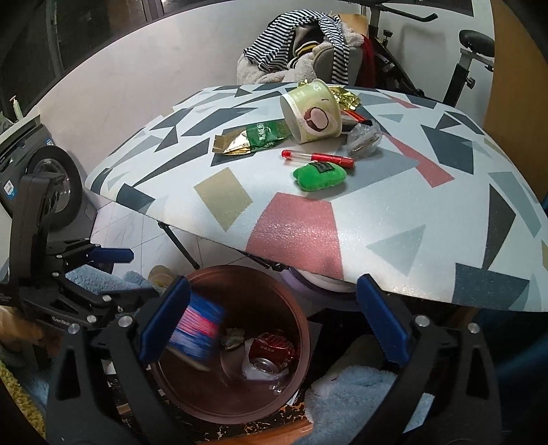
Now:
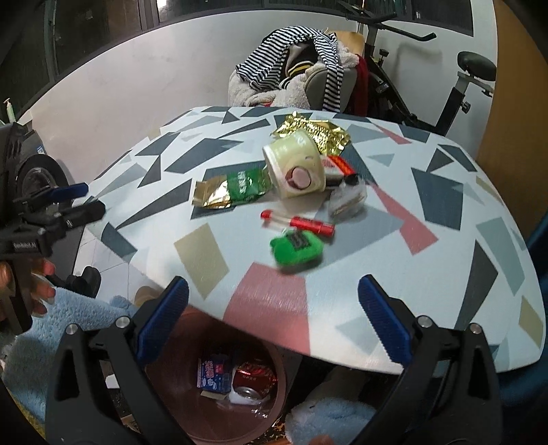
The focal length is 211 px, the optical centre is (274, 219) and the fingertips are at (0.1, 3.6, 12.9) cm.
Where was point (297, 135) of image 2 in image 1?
[312, 84]
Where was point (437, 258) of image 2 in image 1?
[455, 193]
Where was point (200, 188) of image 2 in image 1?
[219, 140]
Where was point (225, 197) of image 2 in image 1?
[245, 144]
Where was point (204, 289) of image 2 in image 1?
[227, 221]
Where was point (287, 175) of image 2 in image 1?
[305, 115]
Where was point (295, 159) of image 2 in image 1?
[312, 101]
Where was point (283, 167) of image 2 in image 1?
[301, 109]
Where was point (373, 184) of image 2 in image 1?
[387, 134]
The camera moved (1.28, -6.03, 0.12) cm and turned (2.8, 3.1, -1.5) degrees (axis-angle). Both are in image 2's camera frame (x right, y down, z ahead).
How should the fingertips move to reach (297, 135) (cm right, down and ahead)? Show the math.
In image 1: (312, 84)
Lens distortion: too large to triangulate
Depth by eye ≈ 23.1 cm
Right of the camera ≈ 2.8 cm
Down from the camera ≈ -9.8 cm
Offset = (right, down, depth) - fingertips = (2.8, -9.8, 23.1) - (0.1, 3.6, 12.9) = (2.7, -13.4, 10.2) cm
Between the fingers? no
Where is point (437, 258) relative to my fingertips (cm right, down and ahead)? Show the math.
In image 1: (455, 193)
Lens distortion: too large to triangulate
Depth by eye ≈ 18.3 cm
Right of the camera ≈ 18.5 cm
Down from the camera ≈ 4.4 cm
Offset = (right, down, depth) - fingertips = (18.5, 4.4, 18.3) - (0.1, 3.6, 12.9) = (18.4, 0.8, 5.4) cm
Between the fingers? no
